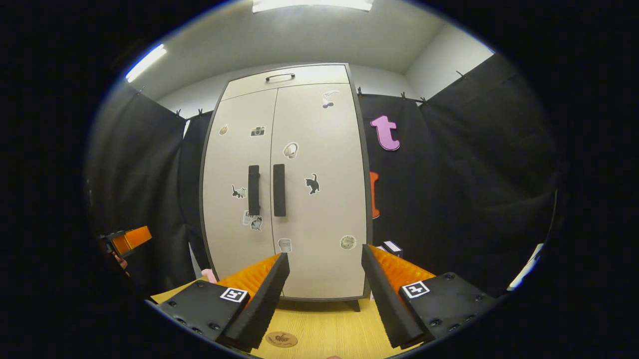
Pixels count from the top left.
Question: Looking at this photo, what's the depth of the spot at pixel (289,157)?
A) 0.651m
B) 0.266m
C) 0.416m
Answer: C

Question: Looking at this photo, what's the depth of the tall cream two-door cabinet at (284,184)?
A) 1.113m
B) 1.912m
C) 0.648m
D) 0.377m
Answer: D

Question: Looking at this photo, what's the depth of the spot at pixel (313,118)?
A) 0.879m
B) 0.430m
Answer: B

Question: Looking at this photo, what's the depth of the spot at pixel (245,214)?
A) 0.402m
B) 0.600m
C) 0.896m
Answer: A

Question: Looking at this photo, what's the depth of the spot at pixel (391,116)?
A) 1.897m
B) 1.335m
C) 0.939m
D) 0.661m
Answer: C

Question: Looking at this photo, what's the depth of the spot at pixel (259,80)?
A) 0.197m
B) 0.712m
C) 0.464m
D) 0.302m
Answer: C

